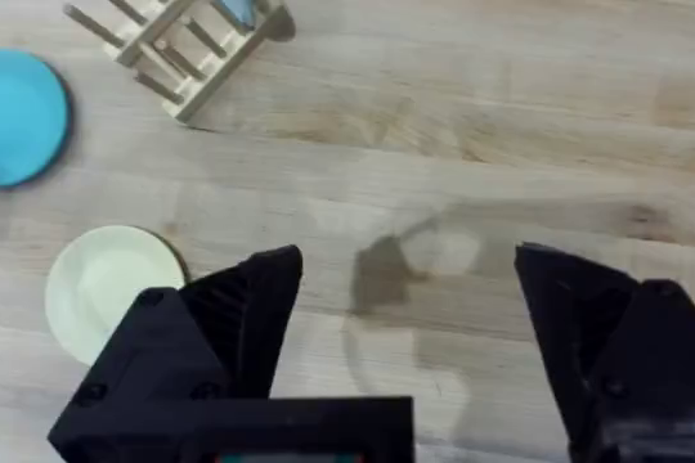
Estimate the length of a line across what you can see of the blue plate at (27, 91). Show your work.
Real size ~ 10.3 cm
Edge pixels: (28, 54), (28, 178)
Size in pixels = 178 - 54 = 124 px
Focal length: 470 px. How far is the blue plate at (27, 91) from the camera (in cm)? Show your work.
Distance = focal length * real size / size in pixels = 470 * 10.3 / 124 = 39.0 cm
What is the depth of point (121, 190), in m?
0.387
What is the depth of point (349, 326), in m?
0.374
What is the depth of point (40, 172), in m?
0.391
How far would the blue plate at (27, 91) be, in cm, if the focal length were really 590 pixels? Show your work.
Distance = focal length * real size / size in pixels = 590 * 10.3 / 124 = 49.0 cm
